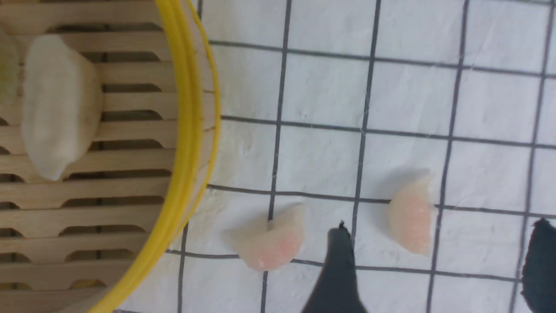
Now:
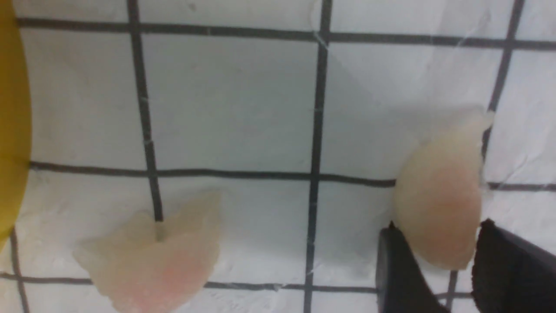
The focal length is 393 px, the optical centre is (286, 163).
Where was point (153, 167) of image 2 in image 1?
[274, 189]
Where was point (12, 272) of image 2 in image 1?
[180, 249]
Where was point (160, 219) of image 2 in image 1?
[271, 219]
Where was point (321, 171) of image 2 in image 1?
[360, 197]
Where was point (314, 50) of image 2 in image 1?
[359, 136]
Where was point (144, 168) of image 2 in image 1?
[269, 189]
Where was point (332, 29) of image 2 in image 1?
[367, 127]
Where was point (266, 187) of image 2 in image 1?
[330, 204]
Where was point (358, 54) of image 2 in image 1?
[380, 139]
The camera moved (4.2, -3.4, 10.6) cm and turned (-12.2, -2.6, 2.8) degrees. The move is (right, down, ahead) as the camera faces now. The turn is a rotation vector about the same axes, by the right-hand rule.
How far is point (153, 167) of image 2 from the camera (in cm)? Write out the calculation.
In image 1: (274, 189)
Lens distortion: small
With the camera's turn undone = (274, 189) rotated by (12.2, 2.6, -2.8) degrees = (291, 105)
Shift in x = 291 - 153 = 138 px
Pixels from centre = 291 - 286 = 5 px
Depth = (focal length × move right - pixels from centre × move ahead) / shift = (393 × 4.2 - 5 × 10.6) / 138 = (1650.6 - 53) / 138 = 1597.6 / 138 = 11.6 cm
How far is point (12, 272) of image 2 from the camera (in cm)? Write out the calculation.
In image 1: (180, 249)
Lens distortion: small
With the camera's turn undone = (180, 249) rotated by (12.2, 2.6, -2.8) degrees = (203, 168)
Shift in x = 203 - 12 = 191 px
Pixels from centre = 203 - 286 = -83 px
Depth = (focal length × move right - pixels from centre × move ahead) / shift = (393 × 4.2 - (-83) × 10.6) / 191 = (1650.6 - (-879.8)) / 191 = 2530.4 / 191 = 13.2 cm
